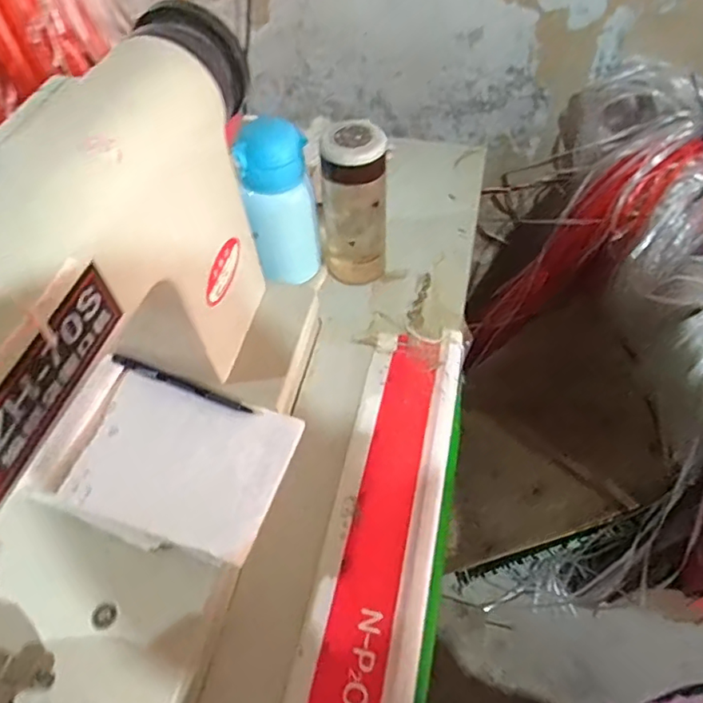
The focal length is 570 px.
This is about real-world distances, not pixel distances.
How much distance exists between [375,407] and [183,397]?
18.0 cm

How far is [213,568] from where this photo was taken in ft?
1.371

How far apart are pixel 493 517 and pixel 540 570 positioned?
6.33 inches

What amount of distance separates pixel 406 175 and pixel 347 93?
246 mm

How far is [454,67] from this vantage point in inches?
33.06

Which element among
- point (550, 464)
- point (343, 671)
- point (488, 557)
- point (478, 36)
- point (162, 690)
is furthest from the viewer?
point (488, 557)

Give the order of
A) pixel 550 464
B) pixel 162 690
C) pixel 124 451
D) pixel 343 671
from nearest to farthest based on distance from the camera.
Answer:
pixel 162 690, pixel 343 671, pixel 124 451, pixel 550 464

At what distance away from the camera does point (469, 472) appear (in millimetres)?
1058

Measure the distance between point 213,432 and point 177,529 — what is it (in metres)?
0.083

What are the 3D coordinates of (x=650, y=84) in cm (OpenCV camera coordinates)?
(41.5, -37.1, 78.7)

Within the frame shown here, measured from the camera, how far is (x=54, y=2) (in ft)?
2.453

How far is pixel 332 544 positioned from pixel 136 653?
0.544 feet

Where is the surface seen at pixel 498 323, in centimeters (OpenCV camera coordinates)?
(27.6, -5.2, 106.1)

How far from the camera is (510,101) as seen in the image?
2.787 ft

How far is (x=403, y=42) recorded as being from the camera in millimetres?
825

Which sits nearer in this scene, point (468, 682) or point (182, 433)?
point (182, 433)

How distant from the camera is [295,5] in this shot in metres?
0.807

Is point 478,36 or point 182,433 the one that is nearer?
point 182,433

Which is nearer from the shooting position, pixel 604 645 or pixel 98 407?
pixel 98 407

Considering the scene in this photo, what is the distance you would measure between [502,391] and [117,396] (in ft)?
2.485

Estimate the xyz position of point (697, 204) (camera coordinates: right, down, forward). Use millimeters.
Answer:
(429, -183, 703)

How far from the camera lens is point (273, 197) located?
56.6cm

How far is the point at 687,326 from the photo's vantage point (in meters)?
0.646
